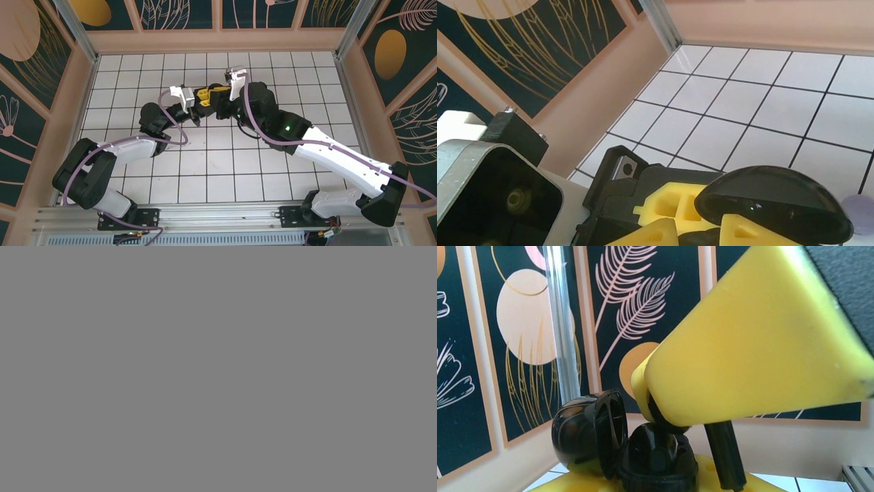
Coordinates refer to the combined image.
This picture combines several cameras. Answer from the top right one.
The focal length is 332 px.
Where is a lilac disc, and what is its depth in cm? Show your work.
Position in the image: (861, 213)
Opposite edges: (856, 194), (873, 232)
Size in the image = √((873 - 856)² + (232 - 194)²) = 42 px
Real size ≈ 4.6 cm
Distance = focal length · real size / size in the image = 332 · 4.6 / 42 = 36.4 cm
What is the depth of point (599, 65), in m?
0.759
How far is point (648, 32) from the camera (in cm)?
85.4
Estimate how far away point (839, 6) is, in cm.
57.8
